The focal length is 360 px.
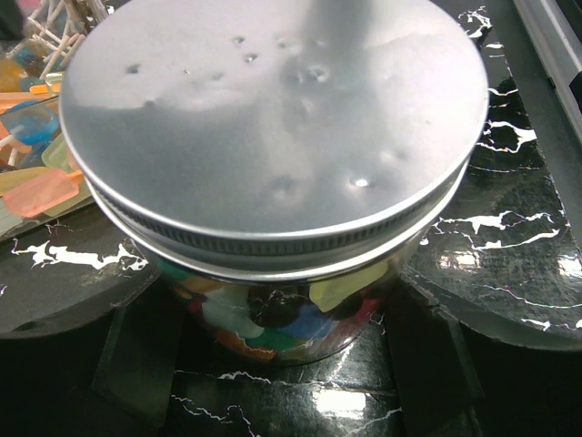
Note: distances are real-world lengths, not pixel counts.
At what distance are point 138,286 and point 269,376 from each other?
0.06 metres

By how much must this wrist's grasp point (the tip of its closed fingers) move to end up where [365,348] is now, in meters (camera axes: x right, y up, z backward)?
(0.030, -0.030, 0.011)

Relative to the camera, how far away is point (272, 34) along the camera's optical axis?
0.244 feet

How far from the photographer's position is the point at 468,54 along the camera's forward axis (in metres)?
0.07

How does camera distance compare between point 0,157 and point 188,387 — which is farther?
point 0,157

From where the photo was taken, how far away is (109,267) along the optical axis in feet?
0.51

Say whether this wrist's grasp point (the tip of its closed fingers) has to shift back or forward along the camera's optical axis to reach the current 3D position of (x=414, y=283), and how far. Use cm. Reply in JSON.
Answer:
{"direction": "back", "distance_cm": 3.8}

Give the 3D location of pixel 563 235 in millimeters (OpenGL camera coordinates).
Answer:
(126, -6, -164)

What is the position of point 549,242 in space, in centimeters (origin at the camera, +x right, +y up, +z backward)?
(11.9, -1.0, -16.2)

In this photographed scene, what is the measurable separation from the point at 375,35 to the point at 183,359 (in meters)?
0.13

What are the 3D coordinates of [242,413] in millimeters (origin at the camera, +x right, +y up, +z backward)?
(-18, -69, -126)

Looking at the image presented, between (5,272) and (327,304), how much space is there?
15.7cm

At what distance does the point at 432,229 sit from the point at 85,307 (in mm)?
142

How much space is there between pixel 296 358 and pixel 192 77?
90mm

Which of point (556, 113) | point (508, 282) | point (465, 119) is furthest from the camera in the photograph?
point (556, 113)

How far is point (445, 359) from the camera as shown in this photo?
85 mm

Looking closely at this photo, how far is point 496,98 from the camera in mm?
213

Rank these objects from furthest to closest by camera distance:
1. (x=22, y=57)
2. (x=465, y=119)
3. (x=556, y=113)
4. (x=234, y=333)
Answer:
(x=556, y=113), (x=22, y=57), (x=234, y=333), (x=465, y=119)

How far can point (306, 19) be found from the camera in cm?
7.7

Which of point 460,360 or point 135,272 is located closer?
point 460,360

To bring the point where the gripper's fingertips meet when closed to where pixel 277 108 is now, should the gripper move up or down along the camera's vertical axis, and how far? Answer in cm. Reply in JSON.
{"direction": "up", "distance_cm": 4.0}

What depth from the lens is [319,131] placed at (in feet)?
0.20

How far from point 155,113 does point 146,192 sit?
0.02 meters

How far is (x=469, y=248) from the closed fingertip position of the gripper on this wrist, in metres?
0.08

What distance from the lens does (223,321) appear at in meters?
0.09

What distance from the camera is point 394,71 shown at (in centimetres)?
6.8

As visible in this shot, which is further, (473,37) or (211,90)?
(473,37)
